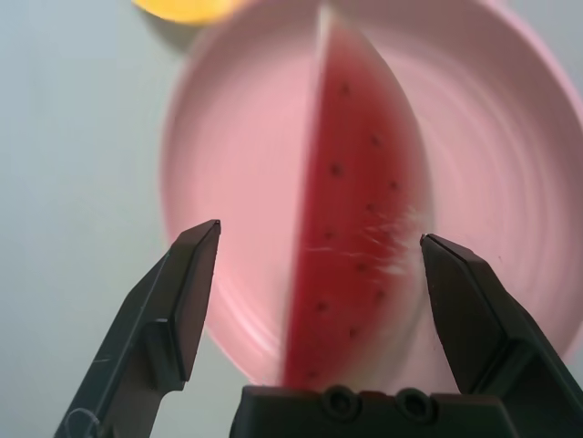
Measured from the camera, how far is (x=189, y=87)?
0.18 metres

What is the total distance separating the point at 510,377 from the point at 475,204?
69 mm

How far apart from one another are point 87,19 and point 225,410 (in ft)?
0.93

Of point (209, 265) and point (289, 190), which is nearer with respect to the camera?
point (209, 265)

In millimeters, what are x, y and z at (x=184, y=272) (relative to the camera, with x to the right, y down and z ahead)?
(-27, 13, 91)

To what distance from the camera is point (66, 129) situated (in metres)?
0.29

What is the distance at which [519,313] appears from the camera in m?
0.08

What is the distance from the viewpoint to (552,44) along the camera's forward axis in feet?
0.36

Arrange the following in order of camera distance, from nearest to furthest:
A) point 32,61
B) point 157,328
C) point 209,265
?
point 157,328, point 209,265, point 32,61

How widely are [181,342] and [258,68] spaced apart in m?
0.13

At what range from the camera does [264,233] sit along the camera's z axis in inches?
7.40

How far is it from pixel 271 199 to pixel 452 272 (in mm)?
99

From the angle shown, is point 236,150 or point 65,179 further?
point 65,179

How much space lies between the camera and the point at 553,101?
11.3 cm

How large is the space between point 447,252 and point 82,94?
0.28 m

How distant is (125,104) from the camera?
240 mm

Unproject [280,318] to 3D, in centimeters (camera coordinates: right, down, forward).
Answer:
(-0.6, 5.2, 19.4)

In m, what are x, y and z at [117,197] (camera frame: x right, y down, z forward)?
(-0.131, -0.018, 0.272)

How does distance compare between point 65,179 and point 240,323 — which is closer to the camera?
point 240,323

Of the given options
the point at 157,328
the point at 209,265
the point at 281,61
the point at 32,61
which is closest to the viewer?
the point at 157,328

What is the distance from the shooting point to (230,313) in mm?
201

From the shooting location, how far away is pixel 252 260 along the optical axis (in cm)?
19.5
